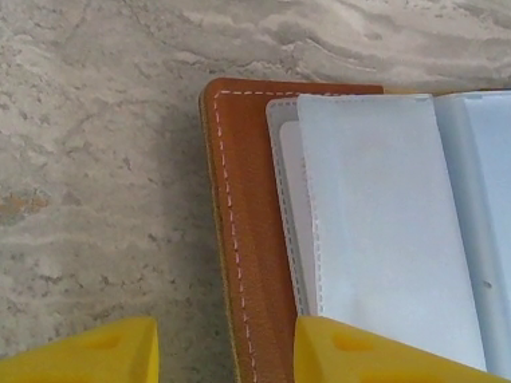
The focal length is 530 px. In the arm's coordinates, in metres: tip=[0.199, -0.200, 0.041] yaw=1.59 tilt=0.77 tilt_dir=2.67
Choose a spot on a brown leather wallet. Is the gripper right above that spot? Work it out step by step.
Brown leather wallet: pixel (255, 264)
Going straight down, the gripper lands at: (172, 327)
Offset right in the picture ≈ 0.011 m
Offset up in the picture ≈ 0.014 m
Picture right, in the arm's axes = (cos(yaw), sin(yaw)) = (cos(1.59), sin(1.59)) = (-0.019, 1.000)
Picture up, in the arm's axes = (-sin(yaw), cos(yaw)) = (-1.000, -0.019)
Move = offset right × picture right + offset up × picture up = 0.011 × (-0.019, 1.000) + 0.014 × (-1.000, -0.019) = (-0.014, 0.011) m
Goal = tip + move = (0.199, -0.200) + (-0.014, 0.011) = (0.185, -0.189) m
Distance to move = √((-0.014)² + 0.011²) = 0.018 m
Lined up (within 0.02 m)? 0.018 < 0.02, so yes
